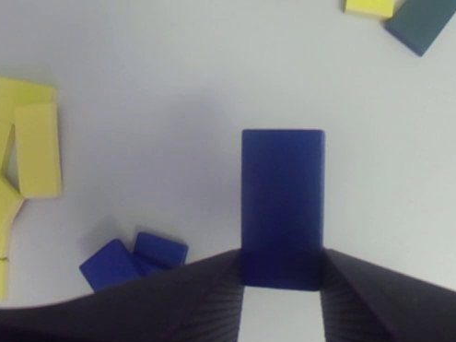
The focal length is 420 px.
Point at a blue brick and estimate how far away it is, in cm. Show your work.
Pixel: (282, 197)
Endpoints: (281, 288), (283, 129)
Size in the image = √((283 − 281)² + (288 − 129)²) = 159 px
Real size ≈ 4.7 cm
Depth = focal length × real size ÷ size in the image = 420 × 4.7 ÷ 159 = 12.4 cm
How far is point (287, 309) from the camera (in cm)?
16.2
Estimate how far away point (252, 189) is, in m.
0.123
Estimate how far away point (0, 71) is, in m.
0.178
